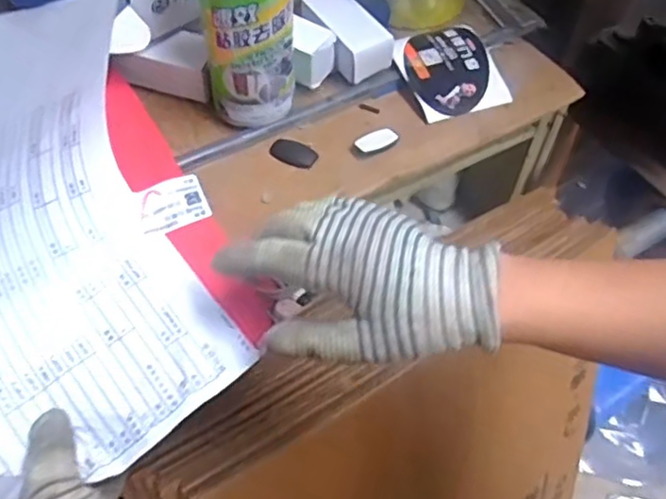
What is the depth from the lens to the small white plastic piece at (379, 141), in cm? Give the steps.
Edges: (355, 149), (398, 134)
Real size across the line of sight ≈ 3.6 cm
Size in pixels = √((398 - 355)² + (149 - 134)²) = 46 px
Focal length ≈ 660 px
Distance = focal length · real size / size in pixels = 660 · 3.6 / 46 = 51.7 cm
